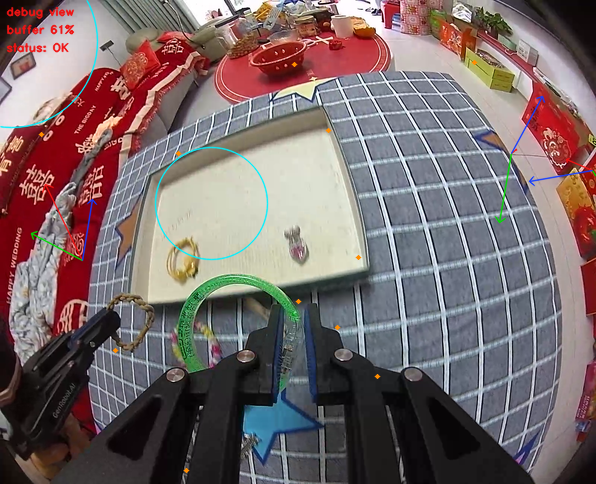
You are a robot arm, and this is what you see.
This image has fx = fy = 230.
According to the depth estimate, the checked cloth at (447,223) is one hundred eighty-eight millimetres from the camera.
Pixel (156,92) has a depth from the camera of one thousand three millimetres.
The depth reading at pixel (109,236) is three hundred sixty-two millimetres.
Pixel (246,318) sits two hundred twenty-one millimetres from the camera.
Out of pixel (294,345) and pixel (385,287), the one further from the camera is pixel (385,287).
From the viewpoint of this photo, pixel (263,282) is one hundred thirty-one millimetres away.
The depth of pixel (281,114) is three hundred two millimetres.
